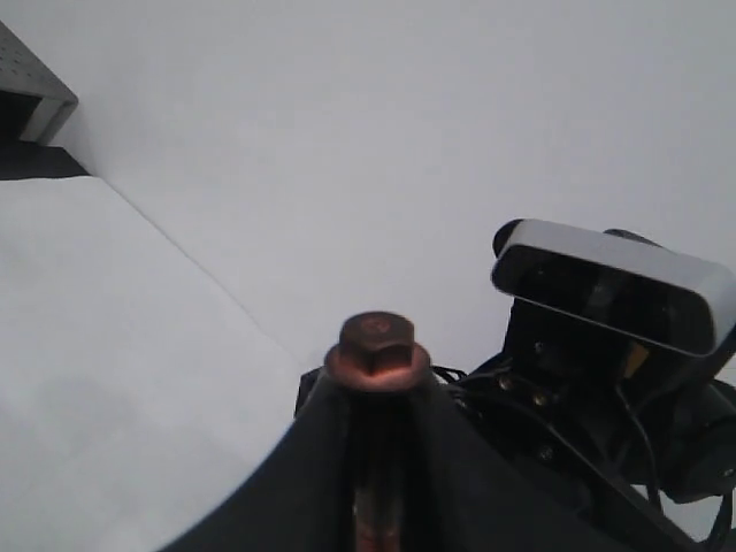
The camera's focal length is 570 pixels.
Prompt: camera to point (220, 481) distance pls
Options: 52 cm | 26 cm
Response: 52 cm

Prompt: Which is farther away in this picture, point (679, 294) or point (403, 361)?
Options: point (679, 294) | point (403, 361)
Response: point (679, 294)

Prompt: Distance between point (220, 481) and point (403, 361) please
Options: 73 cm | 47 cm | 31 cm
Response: 47 cm

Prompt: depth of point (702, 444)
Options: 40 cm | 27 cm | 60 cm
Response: 27 cm

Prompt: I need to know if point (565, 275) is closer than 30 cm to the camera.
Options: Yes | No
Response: Yes

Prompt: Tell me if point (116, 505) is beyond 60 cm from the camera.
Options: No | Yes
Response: No

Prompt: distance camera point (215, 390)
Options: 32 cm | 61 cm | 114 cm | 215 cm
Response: 61 cm

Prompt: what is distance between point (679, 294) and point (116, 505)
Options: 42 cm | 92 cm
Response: 42 cm

